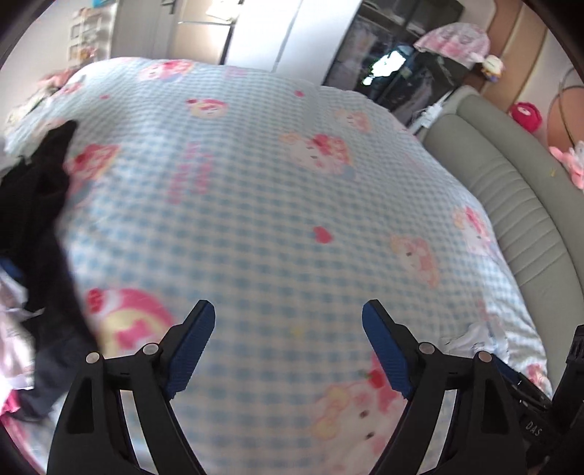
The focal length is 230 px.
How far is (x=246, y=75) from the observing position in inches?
25.43

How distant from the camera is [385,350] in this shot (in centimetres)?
7.8

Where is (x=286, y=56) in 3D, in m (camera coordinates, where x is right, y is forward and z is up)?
(0.001, 1.263, 1.391)

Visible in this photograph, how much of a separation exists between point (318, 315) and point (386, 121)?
856 millimetres

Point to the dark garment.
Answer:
(40, 226)

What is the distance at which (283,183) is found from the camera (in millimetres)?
436

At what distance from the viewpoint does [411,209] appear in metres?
0.535

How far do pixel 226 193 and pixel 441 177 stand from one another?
0.716 m

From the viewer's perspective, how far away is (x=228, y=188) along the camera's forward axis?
380 millimetres

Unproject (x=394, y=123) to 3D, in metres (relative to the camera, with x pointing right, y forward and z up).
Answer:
(0.459, 0.787, 0.511)

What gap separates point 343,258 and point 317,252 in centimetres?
4.9

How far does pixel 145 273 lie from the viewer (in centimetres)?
24.8

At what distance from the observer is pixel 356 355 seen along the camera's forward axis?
0.913ft

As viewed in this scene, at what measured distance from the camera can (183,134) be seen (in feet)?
1.396

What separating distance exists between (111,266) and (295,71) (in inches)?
70.29

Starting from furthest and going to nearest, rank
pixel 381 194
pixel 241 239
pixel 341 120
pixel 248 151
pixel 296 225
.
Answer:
pixel 341 120, pixel 381 194, pixel 248 151, pixel 296 225, pixel 241 239

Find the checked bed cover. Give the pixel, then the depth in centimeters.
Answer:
(256, 190), 40.2 centimeters

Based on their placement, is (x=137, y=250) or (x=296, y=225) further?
(x=296, y=225)

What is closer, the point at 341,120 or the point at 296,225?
the point at 296,225
